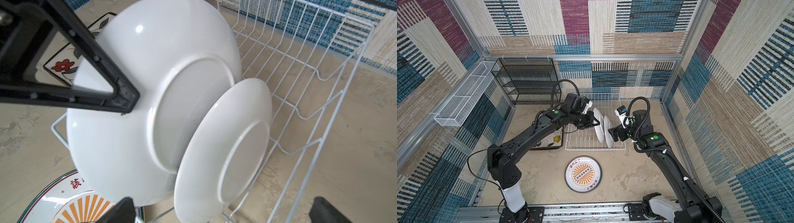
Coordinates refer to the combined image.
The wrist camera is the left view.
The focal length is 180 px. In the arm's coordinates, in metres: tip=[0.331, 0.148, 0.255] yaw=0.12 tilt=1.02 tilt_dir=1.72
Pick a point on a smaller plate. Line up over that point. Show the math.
Smaller plate: at (219, 151)
Spot straight below the gripper: (227, 221)
Offset right in the picture ≈ -0.003 m
Offset up in the picture ≈ 0.047 m
Picture right, in the arm's axes = (cos(yaw), sin(yaw)) = (cos(0.12), sin(0.12)) = (0.993, 0.120)
Picture up, in the arm's axes = (-sin(yaw), cos(yaw)) = (-0.120, 0.993)
Move = offset right × picture right + offset up × picture up = -0.003 × (0.993, 0.120) + 0.047 × (-0.120, 0.993) = (-0.009, 0.046) m
New position = tip + move = (0.331, 0.148) + (-0.009, 0.046) = (0.322, 0.194) m
Length of the move = √((-0.009)² + 0.046²) = 0.047 m
Already lined up (within 0.02 m)? 0.047 ≥ 0.02, so no
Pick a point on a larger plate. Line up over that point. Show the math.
Larger plate: at (124, 129)
Spot straight below the gripper: (227, 221)
Offset right in the picture ≈ -0.067 m
Offset up in the picture ≈ 0.047 m
Picture right, in the arm's axes = (cos(yaw), sin(yaw)) = (cos(0.12), sin(0.12)) = (0.993, 0.120)
Picture up, in the arm's axes = (-sin(yaw), cos(yaw)) = (-0.120, 0.993)
Move = offset right × picture right + offset up × picture up = -0.067 × (0.993, 0.120) + 0.047 × (-0.120, 0.993) = (-0.072, 0.039) m
New position = tip + move = (0.331, 0.148) + (-0.072, 0.039) = (0.259, 0.187) m
Length of the move = √((-0.072)² + 0.039²) = 0.082 m
Already lined up (within 0.02 m)? 0.082 ≥ 0.02, so no
